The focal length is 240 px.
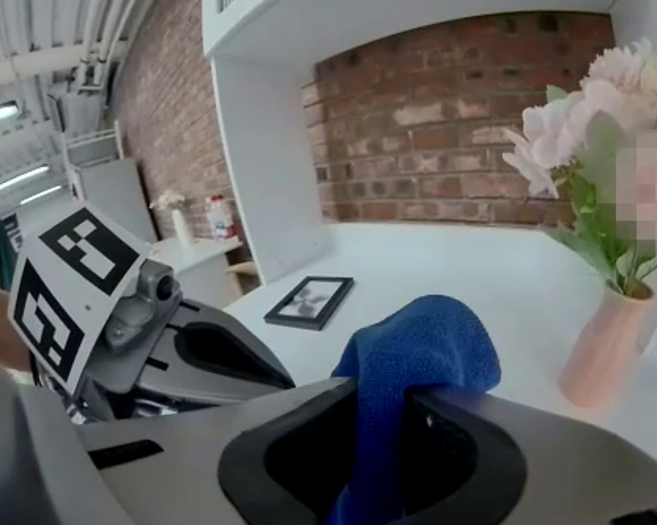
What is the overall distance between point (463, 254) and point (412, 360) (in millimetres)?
452

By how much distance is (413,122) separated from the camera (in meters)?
0.48

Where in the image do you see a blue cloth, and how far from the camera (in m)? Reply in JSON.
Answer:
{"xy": [405, 366], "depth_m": 0.087}

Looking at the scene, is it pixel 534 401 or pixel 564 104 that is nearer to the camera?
pixel 564 104

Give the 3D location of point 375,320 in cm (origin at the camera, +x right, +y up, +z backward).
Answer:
(7.1, -9.1, -35.6)

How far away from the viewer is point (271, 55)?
0.43 metres

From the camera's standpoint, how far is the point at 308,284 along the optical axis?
19.70 inches

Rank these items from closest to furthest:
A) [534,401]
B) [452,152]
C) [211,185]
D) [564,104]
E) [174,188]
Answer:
[564,104]
[534,401]
[452,152]
[211,185]
[174,188]

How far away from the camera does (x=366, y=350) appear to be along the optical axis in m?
0.10

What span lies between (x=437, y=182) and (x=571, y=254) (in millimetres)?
334

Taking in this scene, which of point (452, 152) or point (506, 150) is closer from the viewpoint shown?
point (506, 150)

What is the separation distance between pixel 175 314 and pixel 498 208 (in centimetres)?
58.1

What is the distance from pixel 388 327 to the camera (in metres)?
0.10

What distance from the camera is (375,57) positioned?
0.46 meters

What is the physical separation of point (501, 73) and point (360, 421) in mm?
599

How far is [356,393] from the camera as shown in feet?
0.30

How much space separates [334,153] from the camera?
65.1 cm

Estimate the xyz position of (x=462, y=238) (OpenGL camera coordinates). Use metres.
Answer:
(0.280, 0.051, -0.447)
